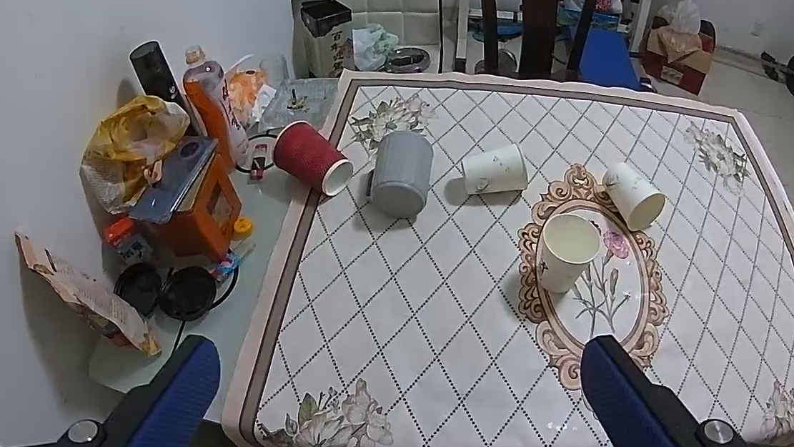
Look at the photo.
Quick one: the grey cup seen at column 400, row 180 narrower than 11 centimeters?
[A] No
[B] Yes
[B] Yes
The grey cup seen at column 400, row 180 is the destination. Which way should the white paper cup seen at column 571, row 242 be pushed: left or right?
[A] right
[B] left
[B] left
